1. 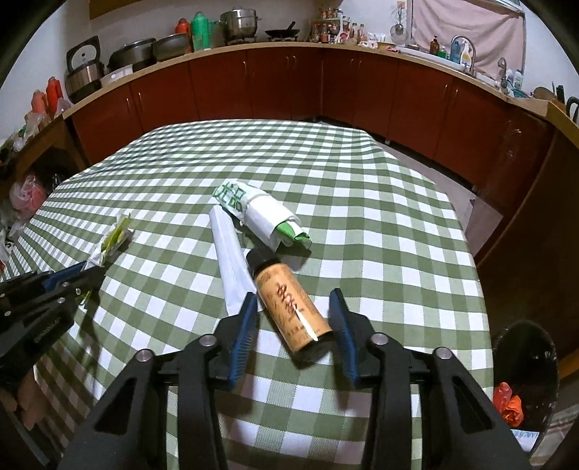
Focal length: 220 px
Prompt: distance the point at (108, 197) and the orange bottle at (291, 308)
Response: 312 millimetres

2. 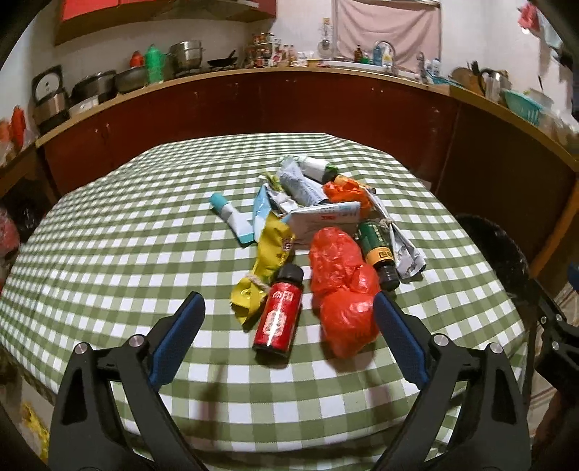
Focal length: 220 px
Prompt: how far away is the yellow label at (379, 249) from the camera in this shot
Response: 182 millimetres

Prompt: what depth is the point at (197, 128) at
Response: 1368 millimetres

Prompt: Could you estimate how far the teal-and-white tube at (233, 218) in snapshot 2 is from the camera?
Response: 235 millimetres

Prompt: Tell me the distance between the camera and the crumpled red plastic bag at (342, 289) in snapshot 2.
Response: 144 millimetres

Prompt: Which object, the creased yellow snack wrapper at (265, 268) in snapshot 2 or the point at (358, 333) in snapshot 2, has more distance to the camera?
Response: the creased yellow snack wrapper at (265, 268) in snapshot 2

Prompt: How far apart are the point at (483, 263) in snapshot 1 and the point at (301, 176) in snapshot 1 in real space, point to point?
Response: 535 millimetres

